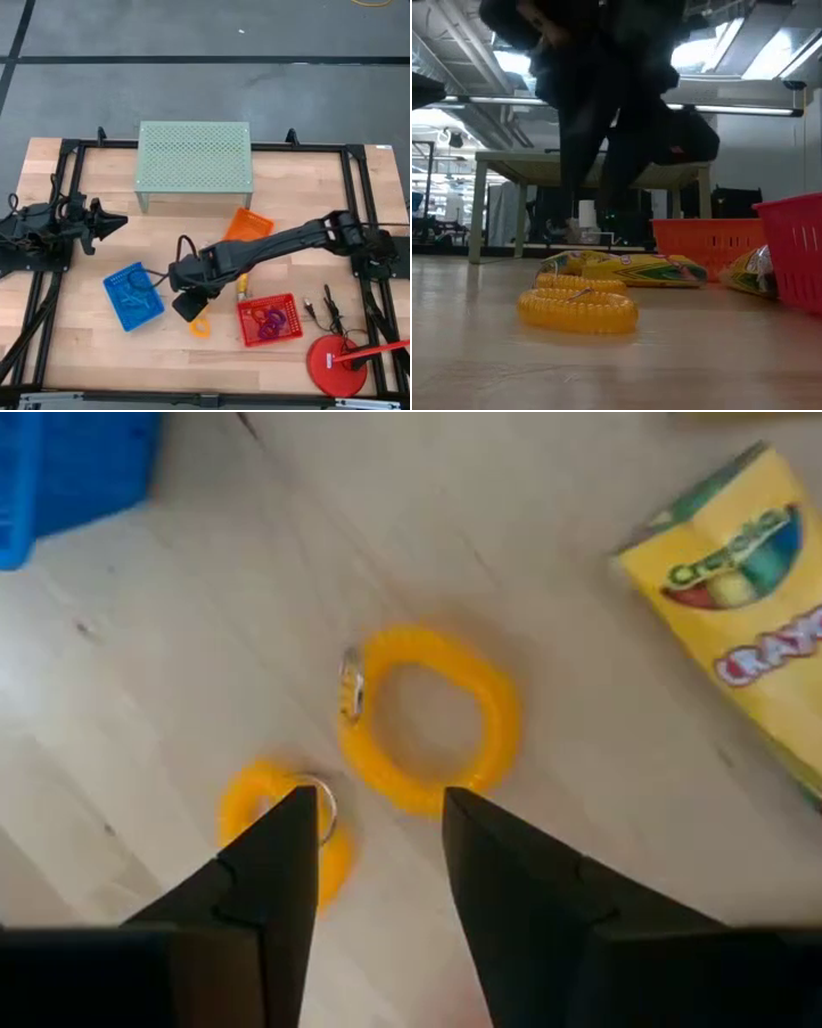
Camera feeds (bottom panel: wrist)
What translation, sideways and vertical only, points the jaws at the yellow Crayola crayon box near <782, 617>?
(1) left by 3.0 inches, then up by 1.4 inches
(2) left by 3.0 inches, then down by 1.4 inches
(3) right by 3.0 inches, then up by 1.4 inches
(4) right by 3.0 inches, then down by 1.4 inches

3

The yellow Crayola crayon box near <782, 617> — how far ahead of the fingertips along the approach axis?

0.5 inches

